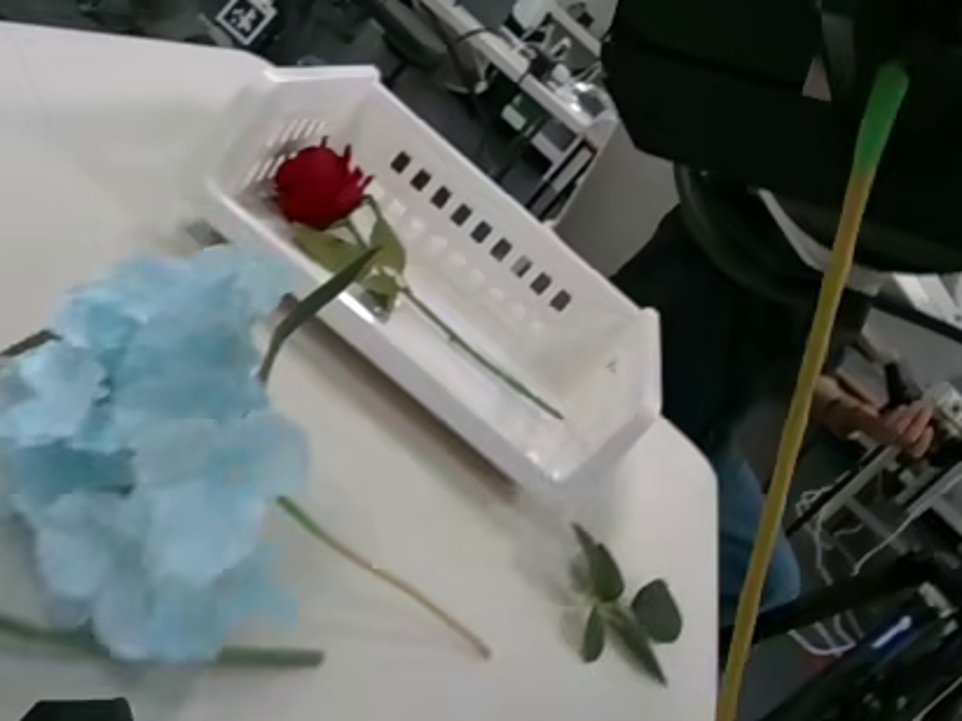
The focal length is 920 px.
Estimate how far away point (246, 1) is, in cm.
189.3
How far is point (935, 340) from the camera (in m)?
0.35
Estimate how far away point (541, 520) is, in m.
0.67
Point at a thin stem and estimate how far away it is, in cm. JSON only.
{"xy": [338, 546], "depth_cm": 49.0}
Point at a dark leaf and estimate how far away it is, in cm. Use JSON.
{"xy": [654, 609], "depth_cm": 66.3}
